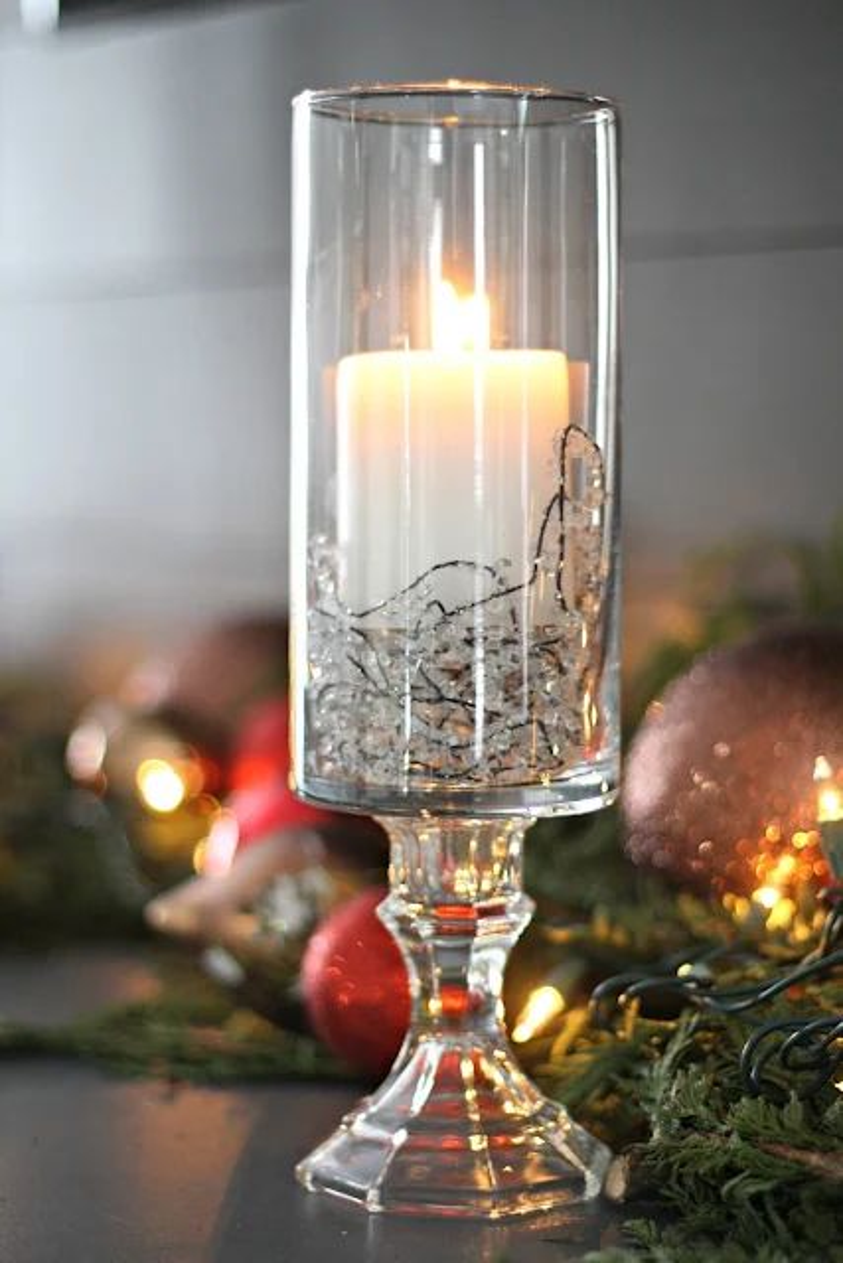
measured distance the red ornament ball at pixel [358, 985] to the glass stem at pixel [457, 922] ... 9 centimetres
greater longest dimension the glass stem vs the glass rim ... the glass rim
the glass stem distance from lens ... 83 centimetres
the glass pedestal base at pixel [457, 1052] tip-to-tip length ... 10 centimetres
